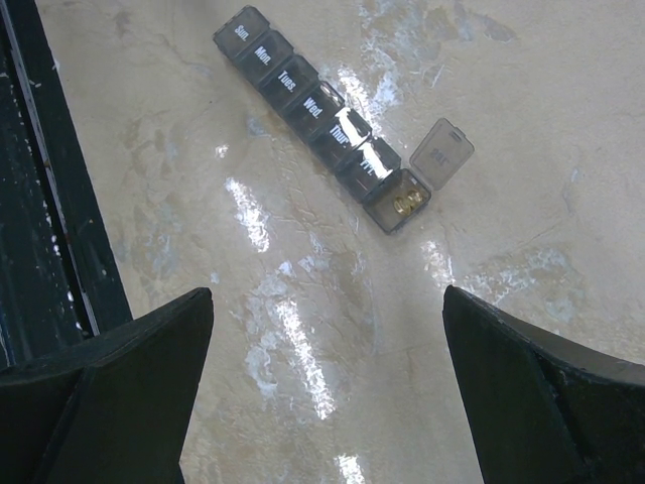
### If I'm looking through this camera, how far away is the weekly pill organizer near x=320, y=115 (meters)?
0.267 m

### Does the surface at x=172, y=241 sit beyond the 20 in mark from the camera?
no

